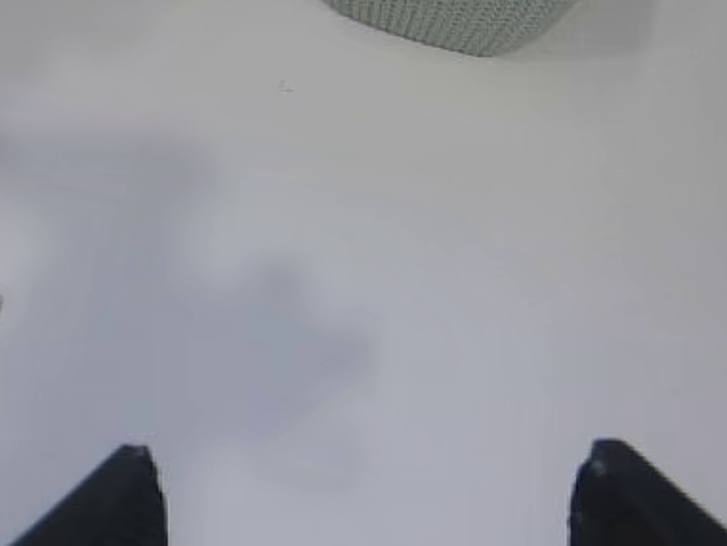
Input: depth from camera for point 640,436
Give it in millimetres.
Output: approximately 429 mm
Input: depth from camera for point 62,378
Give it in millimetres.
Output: approximately 402 mm
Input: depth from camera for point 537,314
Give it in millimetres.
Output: approximately 442 mm
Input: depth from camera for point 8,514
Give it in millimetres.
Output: approximately 382 mm
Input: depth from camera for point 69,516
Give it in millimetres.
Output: approximately 97 mm
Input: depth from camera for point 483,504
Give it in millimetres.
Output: approximately 409 mm
